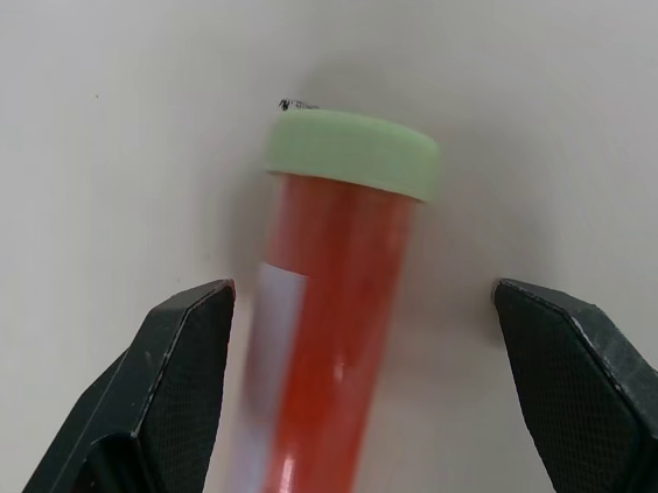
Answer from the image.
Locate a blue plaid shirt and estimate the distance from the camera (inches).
This photo doesn't show any blue plaid shirt.

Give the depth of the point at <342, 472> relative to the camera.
Depth: 3.7 in.

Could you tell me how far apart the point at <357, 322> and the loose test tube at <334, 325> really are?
roughly 0.2 in

